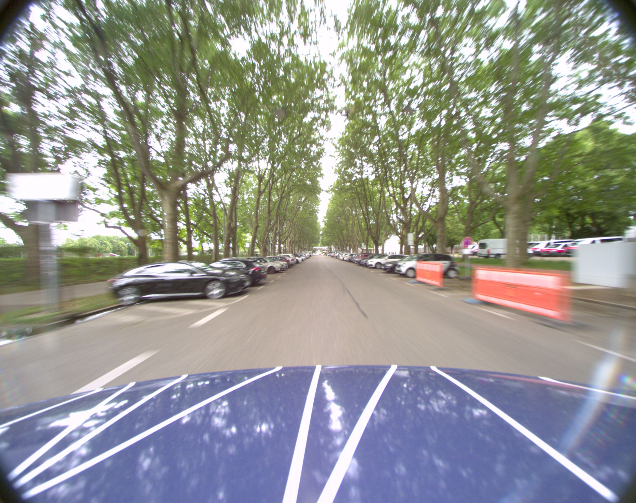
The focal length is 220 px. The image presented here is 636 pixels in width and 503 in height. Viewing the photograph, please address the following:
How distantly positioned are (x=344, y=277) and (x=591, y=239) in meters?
34.2

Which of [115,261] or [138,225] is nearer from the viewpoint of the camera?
[138,225]

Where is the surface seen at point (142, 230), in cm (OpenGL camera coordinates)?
(-1489, 198, -1883)

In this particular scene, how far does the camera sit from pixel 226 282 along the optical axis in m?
8.10

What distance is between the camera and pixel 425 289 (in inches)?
385

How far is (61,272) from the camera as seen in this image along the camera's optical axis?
16.0m

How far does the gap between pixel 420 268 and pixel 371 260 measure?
1068 cm

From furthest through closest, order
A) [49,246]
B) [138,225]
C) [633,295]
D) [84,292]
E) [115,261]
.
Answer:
[115,261] > [138,225] > [49,246] > [84,292] > [633,295]

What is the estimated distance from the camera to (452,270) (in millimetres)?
13526

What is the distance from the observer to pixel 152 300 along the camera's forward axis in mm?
8050

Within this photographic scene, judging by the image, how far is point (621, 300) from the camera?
725 centimetres

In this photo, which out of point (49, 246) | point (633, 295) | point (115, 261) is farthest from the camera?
point (115, 261)

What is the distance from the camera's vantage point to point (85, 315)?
703cm

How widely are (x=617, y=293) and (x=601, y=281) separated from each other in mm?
1567

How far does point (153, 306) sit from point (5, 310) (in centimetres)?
472

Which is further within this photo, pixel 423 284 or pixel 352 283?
pixel 352 283

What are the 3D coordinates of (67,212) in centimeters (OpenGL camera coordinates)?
(-791, 129, -702)

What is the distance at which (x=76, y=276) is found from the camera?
15.8 metres

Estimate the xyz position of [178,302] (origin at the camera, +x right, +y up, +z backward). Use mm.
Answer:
(-5533, -1904, -8798)

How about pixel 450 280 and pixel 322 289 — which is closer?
pixel 322 289

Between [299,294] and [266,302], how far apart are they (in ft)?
5.45

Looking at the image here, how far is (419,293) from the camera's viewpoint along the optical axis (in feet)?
29.5

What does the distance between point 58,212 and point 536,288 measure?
1324 centimetres
